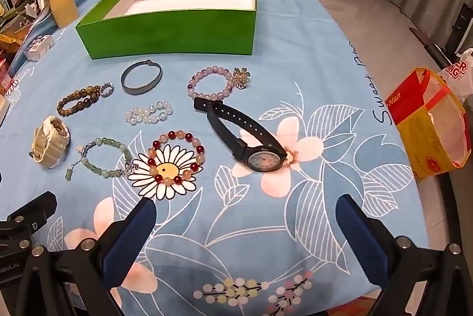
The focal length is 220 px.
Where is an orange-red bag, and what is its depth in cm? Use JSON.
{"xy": [428, 115], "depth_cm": 37.8}
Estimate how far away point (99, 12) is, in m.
0.264
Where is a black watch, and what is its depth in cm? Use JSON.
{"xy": [267, 156], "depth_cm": 19.0}
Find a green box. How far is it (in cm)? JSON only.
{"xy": [190, 9], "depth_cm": 22.2}
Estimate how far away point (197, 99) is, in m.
0.223
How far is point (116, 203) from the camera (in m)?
0.176
